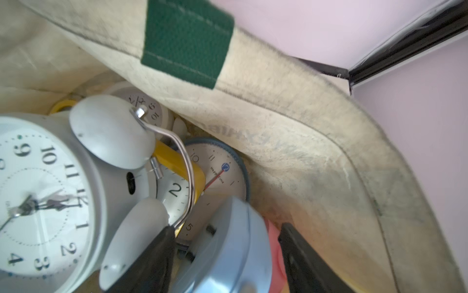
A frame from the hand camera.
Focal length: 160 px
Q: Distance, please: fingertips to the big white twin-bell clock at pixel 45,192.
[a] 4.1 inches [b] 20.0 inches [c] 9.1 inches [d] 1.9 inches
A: a
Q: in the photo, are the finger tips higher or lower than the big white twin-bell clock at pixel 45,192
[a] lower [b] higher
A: a
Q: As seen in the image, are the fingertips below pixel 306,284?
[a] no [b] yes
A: a
